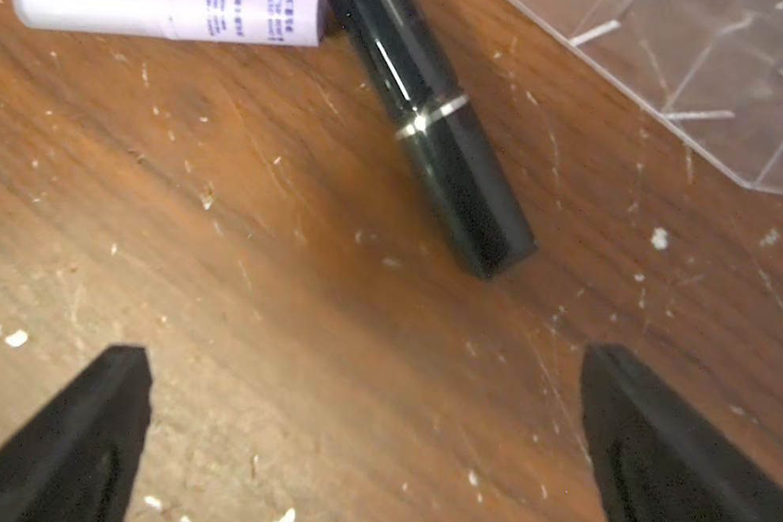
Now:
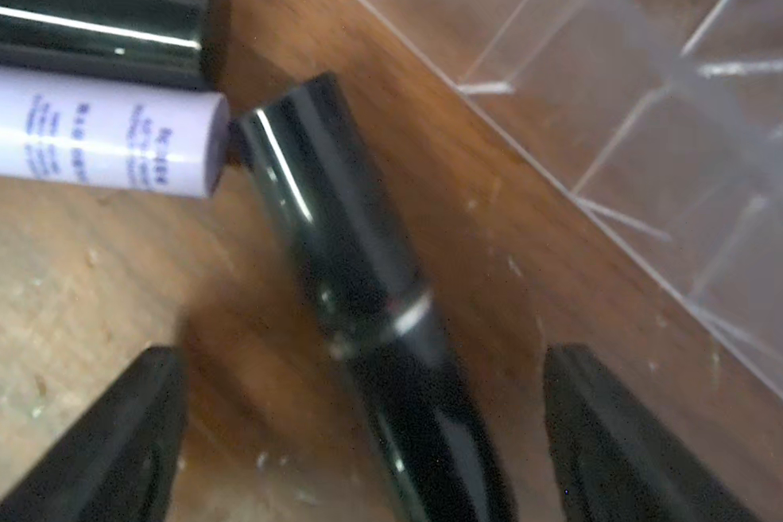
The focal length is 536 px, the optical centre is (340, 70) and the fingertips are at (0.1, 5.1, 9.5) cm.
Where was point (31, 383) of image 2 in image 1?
[202, 185]
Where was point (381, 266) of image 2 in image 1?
[427, 71]
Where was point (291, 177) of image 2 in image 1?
[369, 23]
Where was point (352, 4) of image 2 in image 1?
out of view
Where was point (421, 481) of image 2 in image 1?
[462, 211]
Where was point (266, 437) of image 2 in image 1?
[360, 220]
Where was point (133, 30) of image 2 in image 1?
out of view
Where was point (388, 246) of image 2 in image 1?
[432, 59]
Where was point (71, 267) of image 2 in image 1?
[226, 109]
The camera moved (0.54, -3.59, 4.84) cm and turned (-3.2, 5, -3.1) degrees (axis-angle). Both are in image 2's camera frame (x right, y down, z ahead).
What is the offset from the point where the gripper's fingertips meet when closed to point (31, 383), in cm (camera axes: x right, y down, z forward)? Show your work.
Same point in image 1: (202, 185)
Lens distortion: small
With the camera's turn undone = (202, 185) rotated by (3.2, -5, 3.1) degrees = (147, 148)
Shift in y = 148 - 383 = -235 px
Pixels from centre = 148 - 70 = 78 px
Depth = (focal length × move down - pixels from centre × move ahead) / shift = (536 × (-3.59) - 78 × 4.84) / (-235) = (-1924.24 - 377.52) / (-235) = -2301.76 / (-235) = 9.8 cm
Right of the camera ≈ -5.7 cm
Down from the camera ≈ 5.4 cm
From the fingertips = (right, down, depth) - fingertips = (-5.7, 5.4, 9.8) - (0.1, 5.1, 9.5) = (-5.8, 0.3, 0.3) cm
Between the fingers? no
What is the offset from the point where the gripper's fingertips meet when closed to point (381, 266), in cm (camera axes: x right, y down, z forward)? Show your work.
Same point in image 1: (427, 71)
Lens distortion: small
With the camera's turn undone = (427, 71) rotated by (3.2, -5, 3.1) degrees = (380, 45)
Shift in y = 45 - 266 = -221 px
Pixels from centre = 45 - 70 = -25 px
Depth = (focal length × move down - pixels from centre × move ahead) / shift = (536 × (-3.59) - (-25) × 4.84) / (-221) = (-1924.24 - (-121)) / (-221) = -1803.24 / (-221) = 8.2 cm
Right of the camera ≈ 0.6 cm
Down from the camera ≈ 2.8 cm
From the fingertips = (right, down, depth) - fingertips = (0.6, 2.8, 8.2) - (0.1, 5.1, 9.5) = (0.5, -2.3, -1.3) cm
Between the fingers? no
